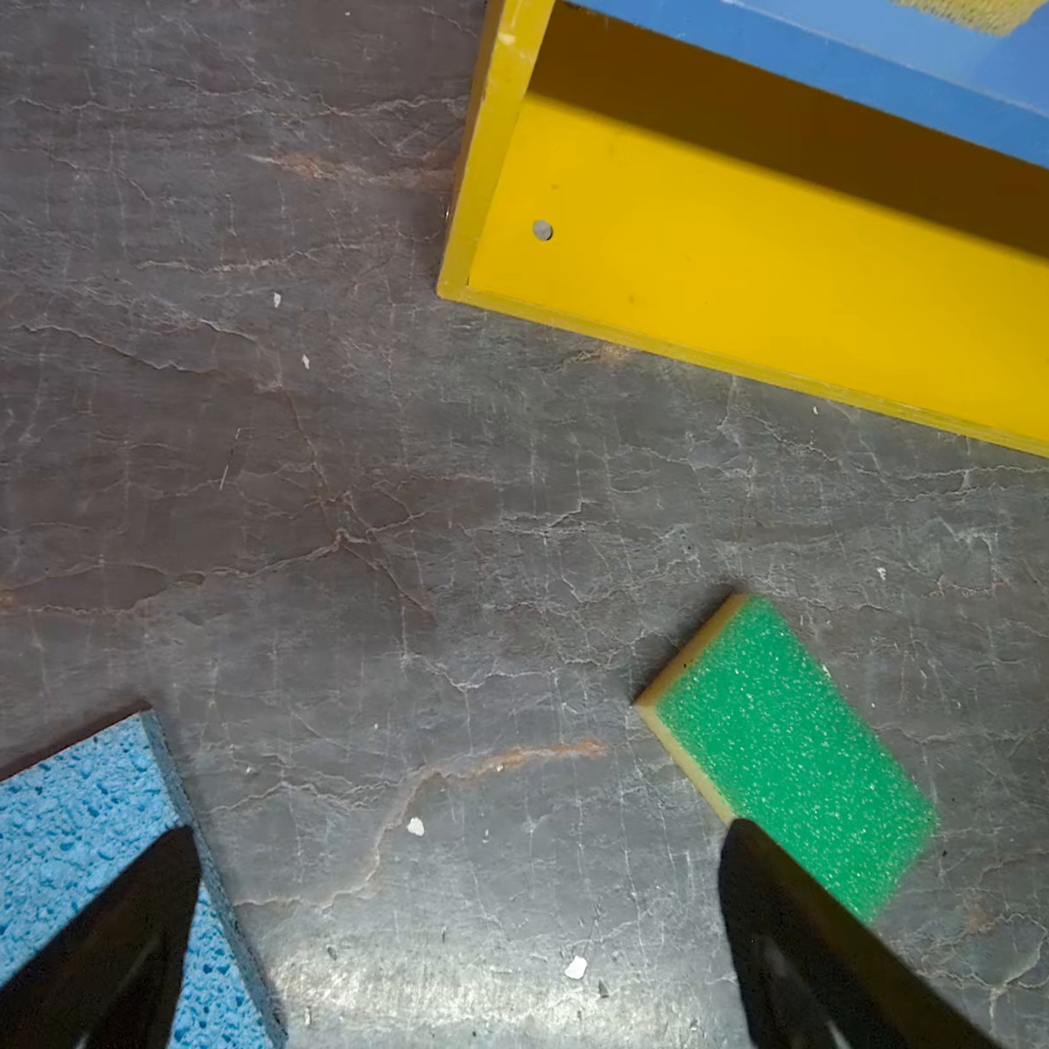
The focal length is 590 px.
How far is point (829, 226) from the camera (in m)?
0.302
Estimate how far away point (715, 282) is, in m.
0.285
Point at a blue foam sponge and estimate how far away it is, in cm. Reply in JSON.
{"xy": [24, 850], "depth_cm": 19.1}
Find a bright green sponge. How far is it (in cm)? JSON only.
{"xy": [747, 712], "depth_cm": 23.8}
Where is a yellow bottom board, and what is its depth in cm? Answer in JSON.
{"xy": [782, 238], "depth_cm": 29.6}
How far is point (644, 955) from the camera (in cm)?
23.2
